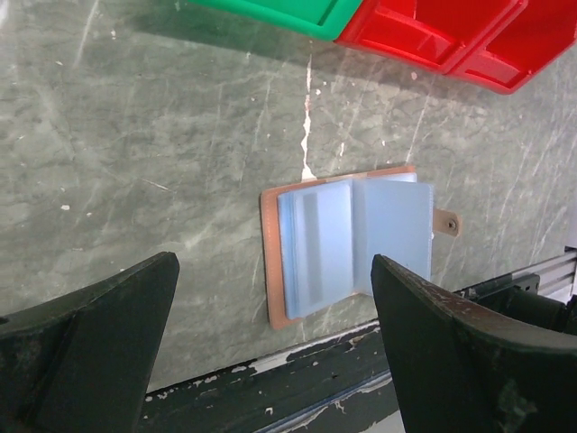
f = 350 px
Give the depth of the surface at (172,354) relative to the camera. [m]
0.222 meters
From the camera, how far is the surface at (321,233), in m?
0.262 meters
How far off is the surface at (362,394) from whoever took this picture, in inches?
13.2 inches
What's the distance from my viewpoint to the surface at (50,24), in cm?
15.9 centimeters
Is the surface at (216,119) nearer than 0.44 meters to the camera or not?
yes
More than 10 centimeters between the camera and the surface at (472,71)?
yes
